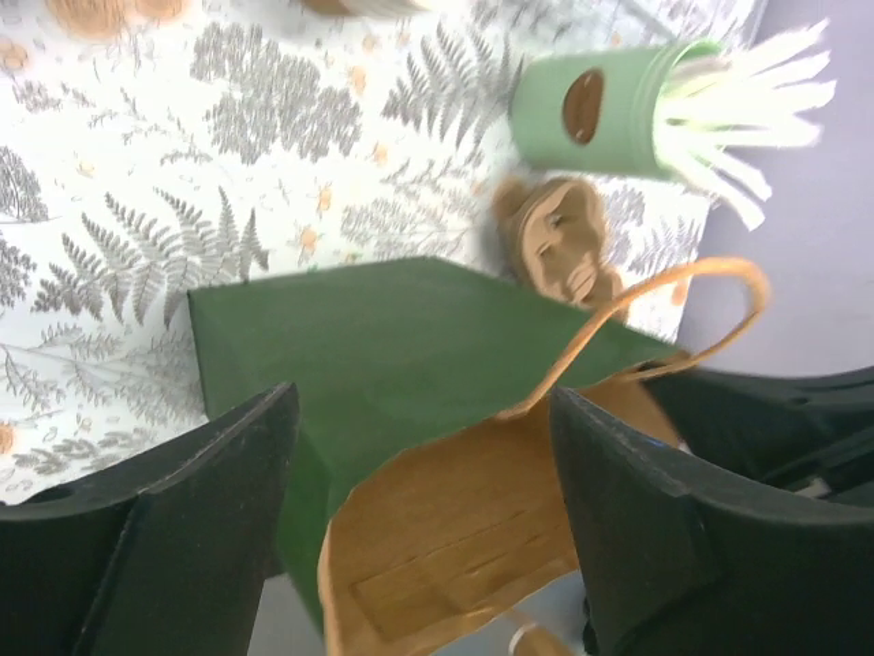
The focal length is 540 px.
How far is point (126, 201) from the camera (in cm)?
35.4
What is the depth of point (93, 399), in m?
0.38
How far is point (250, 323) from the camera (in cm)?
33.3
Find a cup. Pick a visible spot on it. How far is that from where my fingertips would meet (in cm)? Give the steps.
Where the fingertips would meet: at (421, 397), depth ≈ 14.9 cm
Cup: at (581, 108), depth ≈ 43.7 cm
Forward = object depth - fingertip depth = 43.7 - 14.9 = 28.8 cm
Right of the fingertips ≈ 12.8 cm
Down from the fingertips ≈ -20.2 cm
Distance = √(forward² + right² + down²) = √(28.8² + 12.8² + (-20.2)²) = 37.4 cm
